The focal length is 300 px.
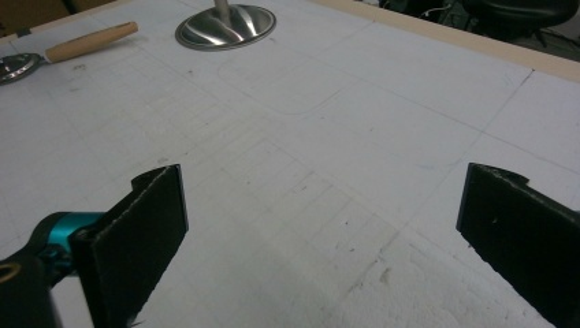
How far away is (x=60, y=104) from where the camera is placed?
32.9 cm

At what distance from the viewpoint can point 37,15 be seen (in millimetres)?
1453

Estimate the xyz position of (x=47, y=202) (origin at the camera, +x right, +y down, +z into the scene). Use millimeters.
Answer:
(-194, 31, 235)

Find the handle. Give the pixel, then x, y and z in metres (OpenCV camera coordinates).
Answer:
(92, 41), at (-0.265, -0.164, 0.396)

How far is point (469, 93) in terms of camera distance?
291 mm

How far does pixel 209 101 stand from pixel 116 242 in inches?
10.56

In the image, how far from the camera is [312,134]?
0.877ft

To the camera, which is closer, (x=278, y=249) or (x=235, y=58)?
(x=278, y=249)

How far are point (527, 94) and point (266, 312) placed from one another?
308 millimetres

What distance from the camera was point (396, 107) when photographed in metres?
0.286

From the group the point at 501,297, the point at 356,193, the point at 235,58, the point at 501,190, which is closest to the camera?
the point at 501,190

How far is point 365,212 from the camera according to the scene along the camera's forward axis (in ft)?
0.688

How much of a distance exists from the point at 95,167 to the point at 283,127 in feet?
0.558

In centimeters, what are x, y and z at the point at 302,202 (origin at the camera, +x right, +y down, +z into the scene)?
(1.0, 2.9, 21.9)

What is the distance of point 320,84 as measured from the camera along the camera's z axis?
0.320m

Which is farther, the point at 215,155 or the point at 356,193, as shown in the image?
the point at 215,155

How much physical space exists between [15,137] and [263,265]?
293 millimetres

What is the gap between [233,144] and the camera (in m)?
0.266
